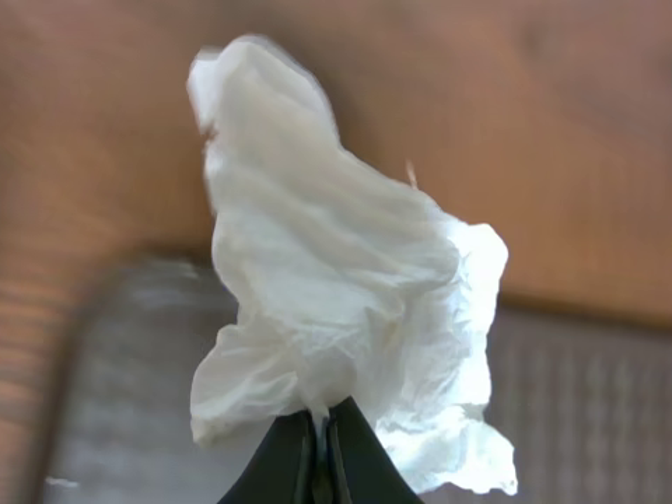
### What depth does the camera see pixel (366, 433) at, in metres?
It's roughly 0.072 metres from the lens.

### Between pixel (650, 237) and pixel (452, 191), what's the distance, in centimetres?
I'd say 13.7 centimetres.

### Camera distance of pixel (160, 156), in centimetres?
That's 22.3 centimetres.

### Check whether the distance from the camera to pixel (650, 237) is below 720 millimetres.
yes

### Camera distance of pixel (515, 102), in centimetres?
Close to 28.6 centimetres.

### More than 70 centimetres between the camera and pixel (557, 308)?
no

